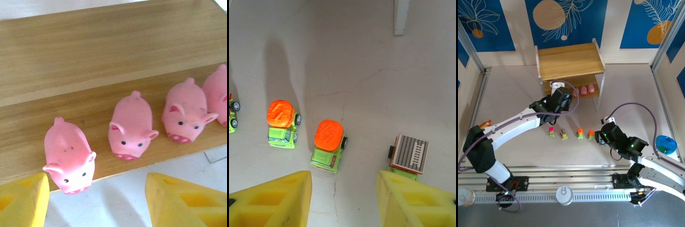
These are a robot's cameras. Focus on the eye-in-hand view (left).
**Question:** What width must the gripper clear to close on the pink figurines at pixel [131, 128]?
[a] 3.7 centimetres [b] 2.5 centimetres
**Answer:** a

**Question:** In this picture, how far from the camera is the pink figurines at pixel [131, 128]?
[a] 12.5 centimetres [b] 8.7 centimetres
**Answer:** a

